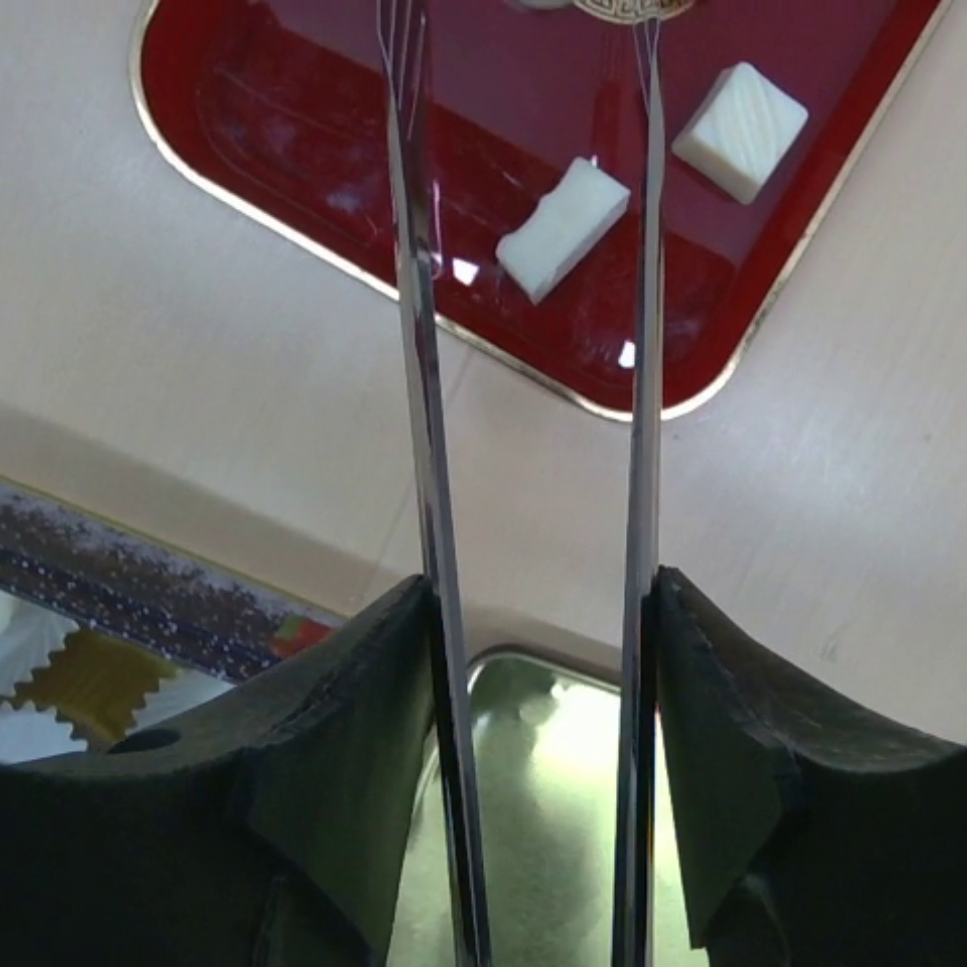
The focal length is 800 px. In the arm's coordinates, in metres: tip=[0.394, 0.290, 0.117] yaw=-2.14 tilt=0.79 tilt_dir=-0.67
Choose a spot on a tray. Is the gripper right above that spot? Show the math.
Tray: at (285, 123)
Spot straight below the gripper: (526, 530)
Gap right in the image ≈ -0.063 m
Gap up in the image ≈ 0.111 m
Image right, in the arm's axes = (cos(yaw), sin(yaw)) = (cos(-2.14), sin(-2.14)) = (-0.539, -0.842)
Image up, in the arm's axes = (-sin(yaw), cos(yaw)) = (0.842, -0.539)
Move = gap right × image right + gap up × image up = -0.063 × (-0.539, -0.842) + 0.111 × (0.842, -0.539) = (0.127, -0.007) m
Target = tip + move = (0.394, 0.290) + (0.127, -0.007) = (0.521, 0.283) m
Length of the move = √(0.127² + (-0.007)²) = 0.127 m
Lined up (within 0.02 m)? 0.127 ≥ 0.02, so no
